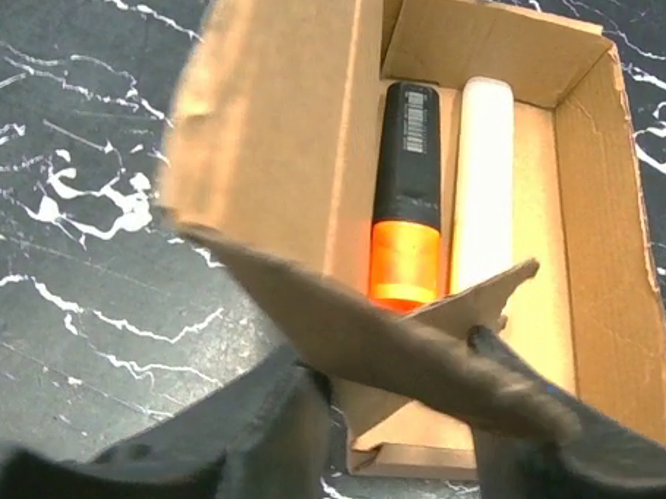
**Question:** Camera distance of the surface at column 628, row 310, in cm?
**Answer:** Approx. 22.2 cm.

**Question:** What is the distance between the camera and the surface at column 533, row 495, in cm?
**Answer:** Approx. 7.5 cm.

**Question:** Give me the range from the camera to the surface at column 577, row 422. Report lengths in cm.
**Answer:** Approx. 8.2 cm.

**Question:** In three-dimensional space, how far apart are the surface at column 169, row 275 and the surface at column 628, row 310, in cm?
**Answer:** Approx. 17.1 cm.

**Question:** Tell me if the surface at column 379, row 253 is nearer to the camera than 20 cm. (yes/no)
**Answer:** No.

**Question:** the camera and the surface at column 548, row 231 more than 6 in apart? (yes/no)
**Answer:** Yes.

